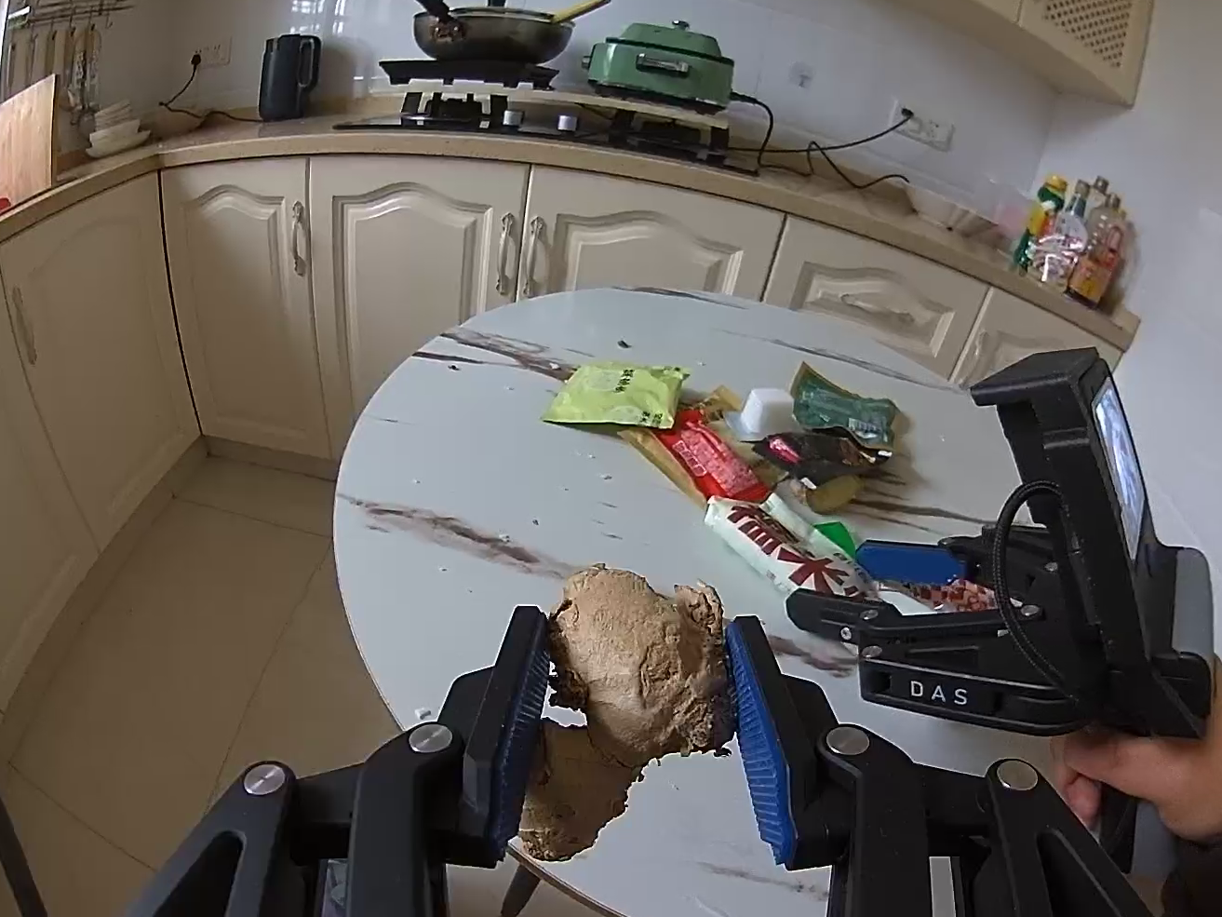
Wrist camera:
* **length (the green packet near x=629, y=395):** 0.094m.
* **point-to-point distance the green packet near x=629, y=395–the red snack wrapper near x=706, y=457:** 0.086m.
